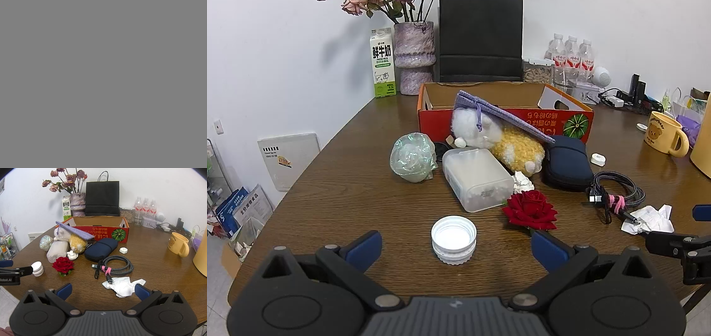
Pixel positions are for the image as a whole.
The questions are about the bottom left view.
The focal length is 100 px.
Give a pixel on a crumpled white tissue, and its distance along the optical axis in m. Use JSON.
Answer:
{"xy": [123, 286], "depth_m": 0.201}

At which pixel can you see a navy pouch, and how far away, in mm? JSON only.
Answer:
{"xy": [101, 248], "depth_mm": 309}

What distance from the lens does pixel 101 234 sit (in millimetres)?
392

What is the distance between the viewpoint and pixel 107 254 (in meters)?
0.308

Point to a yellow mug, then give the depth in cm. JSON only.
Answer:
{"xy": [178, 244], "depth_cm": 32.4}

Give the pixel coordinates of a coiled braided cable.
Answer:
(116, 266)

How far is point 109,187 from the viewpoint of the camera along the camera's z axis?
538 mm

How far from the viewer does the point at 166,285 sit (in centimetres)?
22.5

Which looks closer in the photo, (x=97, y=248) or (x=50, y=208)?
(x=97, y=248)

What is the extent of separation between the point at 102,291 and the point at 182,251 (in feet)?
1.224

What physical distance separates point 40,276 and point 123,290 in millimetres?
242

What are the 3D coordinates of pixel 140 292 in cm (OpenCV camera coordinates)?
(4.7, 4.1, 11.3)

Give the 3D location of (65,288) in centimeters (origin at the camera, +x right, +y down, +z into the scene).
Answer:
(-4.8, 3.4, 11.1)

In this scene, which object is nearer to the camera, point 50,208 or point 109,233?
point 109,233

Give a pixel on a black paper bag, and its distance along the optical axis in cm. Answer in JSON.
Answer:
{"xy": [102, 198], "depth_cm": 59.7}

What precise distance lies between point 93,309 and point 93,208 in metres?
0.697

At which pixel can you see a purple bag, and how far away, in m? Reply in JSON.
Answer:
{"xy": [76, 231], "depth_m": 0.305}

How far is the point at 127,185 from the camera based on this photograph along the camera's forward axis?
1.896ft

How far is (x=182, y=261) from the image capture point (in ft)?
1.024

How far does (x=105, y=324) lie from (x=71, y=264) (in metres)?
0.251

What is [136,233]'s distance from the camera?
0.514m

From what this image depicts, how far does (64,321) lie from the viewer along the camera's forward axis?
0.146ft

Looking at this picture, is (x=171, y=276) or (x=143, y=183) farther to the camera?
(x=143, y=183)
